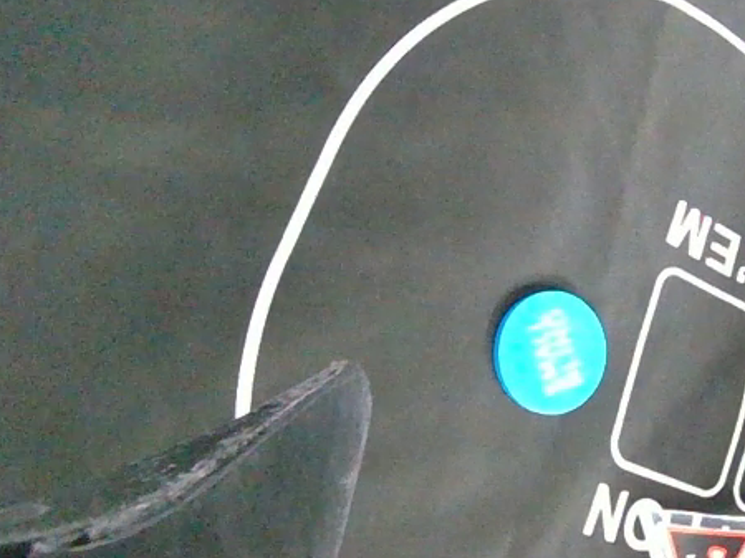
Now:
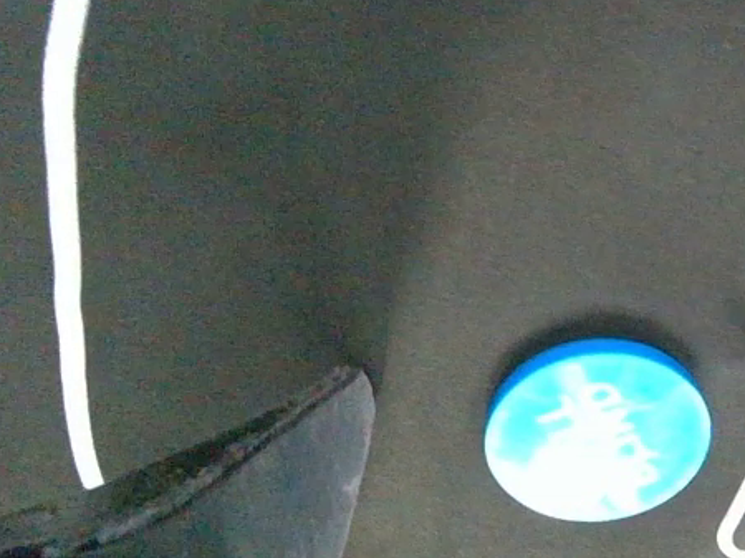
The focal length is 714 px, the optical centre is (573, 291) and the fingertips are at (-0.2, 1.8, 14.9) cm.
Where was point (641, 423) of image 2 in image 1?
[574, 340]
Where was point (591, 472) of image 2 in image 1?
[550, 372]
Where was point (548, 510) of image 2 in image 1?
[526, 404]
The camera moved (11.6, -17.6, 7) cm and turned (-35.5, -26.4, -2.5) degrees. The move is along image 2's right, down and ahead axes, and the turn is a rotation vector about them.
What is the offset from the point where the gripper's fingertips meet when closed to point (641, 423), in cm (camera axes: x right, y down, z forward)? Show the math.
Match in image 1: (574, 340)
Lens distortion: small
Corrected for the turn = (574, 340) rotated by (35.5, 26.4, 2.5) degrees = (986, -176)
Shift in y = -176 - 423 = -599 px
Pixels from centre = -176 - 291 = -467 px
Depth = (focal length · move down - pixels from centre · move ahead) / shift = (714 · (-17.6) - (-467) · 7) / (-599) = (-12566.4 - (-3269)) / (-599) = -9297.4 / (-599) = 15.5 cm
Right of the camera = (x - centre x) · depth / focal length = (641 - 573) · 15.5 / 714 = 1.5 cm
Down from the camera = (y - centre y) · depth / focal length = (423 - 291) · 15.5 / 714 = 2.9 cm
From the fingertips = (right, down, depth) - fingertips = (1.5, 2.9, 15.5) - (-0.2, 1.8, 14.9) = (1.7, 1.1, 0.6) cm
Between the fingers? maybe
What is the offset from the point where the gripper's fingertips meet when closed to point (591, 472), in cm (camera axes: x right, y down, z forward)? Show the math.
Match in image 1: (550, 372)
Lens distortion: small
Corrected for the turn = (550, 372) rotated by (35.5, 26.4, 2.5) degrees = (943, -125)
Shift in y = -125 - 472 = -597 px
Pixels from centre = -125 - 291 = -416 px
Depth = (focal length · move down - pixels from centre · move ahead) / shift = (714 · (-17.6) - (-416) · 7) / (-597) = (-12566.4 - (-2912)) / (-597) = -9654.4 / (-597) = 16.2 cm
Right of the camera = (x - centre x) · depth / focal length = (591 - 573) · 16.2 / 714 = 0.4 cm
Down from the camera = (y - centre y) · depth / focal length = (472 - 291) · 16.2 / 714 = 4.1 cm
From the fingertips = (right, down, depth) - fingertips = (0.4, 4.1, 16.2) - (-0.2, 1.8, 14.9) = (0.6, 2.3, 1.3) cm
Between the fingers? no
